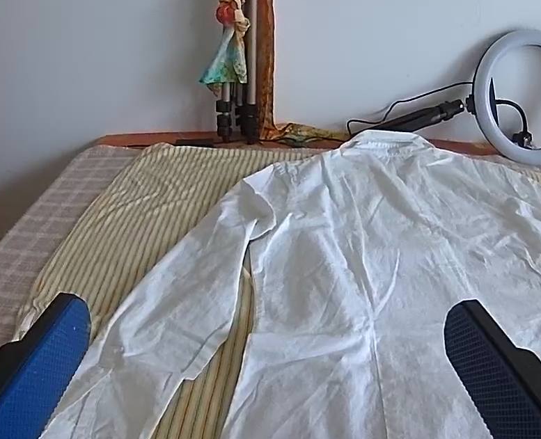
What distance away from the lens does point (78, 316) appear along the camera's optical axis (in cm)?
10.7

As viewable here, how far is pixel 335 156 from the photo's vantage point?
65.7 cm

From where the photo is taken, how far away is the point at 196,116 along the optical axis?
769 mm

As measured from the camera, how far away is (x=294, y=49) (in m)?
0.683

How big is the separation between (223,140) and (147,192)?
7.78 inches

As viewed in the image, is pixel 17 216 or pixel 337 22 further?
pixel 17 216

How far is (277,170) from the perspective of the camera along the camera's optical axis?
629mm

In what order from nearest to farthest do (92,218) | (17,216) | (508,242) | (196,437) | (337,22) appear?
(196,437) → (508,242) → (92,218) → (337,22) → (17,216)

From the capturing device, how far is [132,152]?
27.81 inches

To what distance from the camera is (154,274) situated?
43.2 cm

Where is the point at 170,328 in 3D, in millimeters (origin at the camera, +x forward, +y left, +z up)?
(373, 89, -99)

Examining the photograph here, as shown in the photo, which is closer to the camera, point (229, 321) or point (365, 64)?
point (229, 321)

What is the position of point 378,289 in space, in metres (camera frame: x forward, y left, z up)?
(0.413, -0.106, -0.070)

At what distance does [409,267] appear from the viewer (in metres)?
0.443

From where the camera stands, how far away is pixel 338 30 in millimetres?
660

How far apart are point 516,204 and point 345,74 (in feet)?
1.186

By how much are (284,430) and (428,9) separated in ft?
2.166

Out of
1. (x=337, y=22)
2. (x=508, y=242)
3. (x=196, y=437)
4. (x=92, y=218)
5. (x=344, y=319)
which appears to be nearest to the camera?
(x=196, y=437)

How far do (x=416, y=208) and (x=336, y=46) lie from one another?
32.1cm

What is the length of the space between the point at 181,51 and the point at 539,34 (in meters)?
0.649

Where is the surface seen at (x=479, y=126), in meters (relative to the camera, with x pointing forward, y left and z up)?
(0.685, -0.372, 0.159)

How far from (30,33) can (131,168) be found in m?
0.374

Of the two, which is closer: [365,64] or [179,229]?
[179,229]
